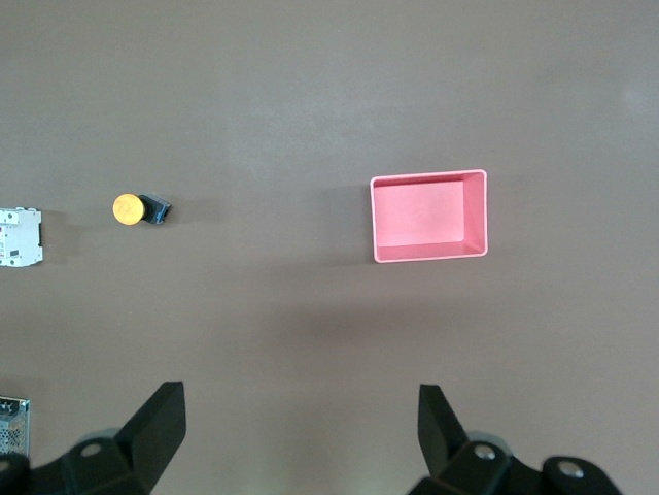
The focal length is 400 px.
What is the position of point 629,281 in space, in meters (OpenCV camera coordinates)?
(0.436, 0.047, 0.578)

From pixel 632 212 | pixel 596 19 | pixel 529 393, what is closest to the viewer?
pixel 596 19

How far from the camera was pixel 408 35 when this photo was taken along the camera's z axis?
0.53 meters

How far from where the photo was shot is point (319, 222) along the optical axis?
0.57 m

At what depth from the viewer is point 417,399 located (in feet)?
2.00

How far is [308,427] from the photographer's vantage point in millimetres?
622

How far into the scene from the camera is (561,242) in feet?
1.87

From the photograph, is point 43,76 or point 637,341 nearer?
point 43,76

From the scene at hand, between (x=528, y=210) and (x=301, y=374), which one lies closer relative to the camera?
(x=528, y=210)

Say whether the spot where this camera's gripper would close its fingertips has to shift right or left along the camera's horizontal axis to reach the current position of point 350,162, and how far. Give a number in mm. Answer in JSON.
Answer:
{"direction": "right", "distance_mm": 37}

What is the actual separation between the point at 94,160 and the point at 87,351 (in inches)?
11.41

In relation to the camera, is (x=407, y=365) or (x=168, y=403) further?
(x=407, y=365)

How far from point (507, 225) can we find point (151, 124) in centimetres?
52.3

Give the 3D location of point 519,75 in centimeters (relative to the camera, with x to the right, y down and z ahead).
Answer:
(25.4, -23.5, 53.6)

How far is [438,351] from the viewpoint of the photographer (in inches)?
23.59

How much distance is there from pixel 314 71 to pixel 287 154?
11.6 centimetres

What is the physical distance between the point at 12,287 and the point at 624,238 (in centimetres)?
90.6

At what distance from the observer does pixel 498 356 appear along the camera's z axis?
1.964 feet

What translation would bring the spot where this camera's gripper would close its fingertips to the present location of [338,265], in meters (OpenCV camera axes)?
(0.020, -0.036, 0.418)

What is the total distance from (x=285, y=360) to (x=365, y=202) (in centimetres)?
26.5

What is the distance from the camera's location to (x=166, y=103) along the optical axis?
0.55 metres

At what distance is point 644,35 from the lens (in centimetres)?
52.5

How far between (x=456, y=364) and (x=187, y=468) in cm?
45.9

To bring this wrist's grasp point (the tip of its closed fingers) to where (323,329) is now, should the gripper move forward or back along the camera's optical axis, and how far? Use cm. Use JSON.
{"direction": "forward", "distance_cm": 43.3}

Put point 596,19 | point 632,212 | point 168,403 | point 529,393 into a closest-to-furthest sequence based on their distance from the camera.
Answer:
point 168,403
point 596,19
point 632,212
point 529,393

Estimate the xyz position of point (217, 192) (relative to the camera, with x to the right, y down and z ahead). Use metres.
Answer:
(-0.163, -0.081, 0.568)

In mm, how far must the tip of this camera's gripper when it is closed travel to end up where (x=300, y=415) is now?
498
